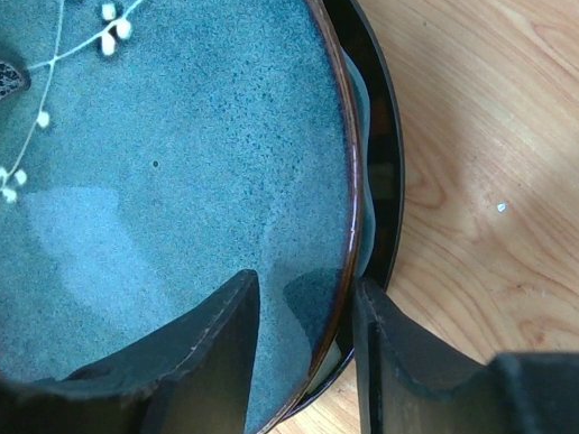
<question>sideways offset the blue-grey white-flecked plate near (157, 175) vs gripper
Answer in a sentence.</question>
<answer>I'd say 0.057 m to the left.</answer>
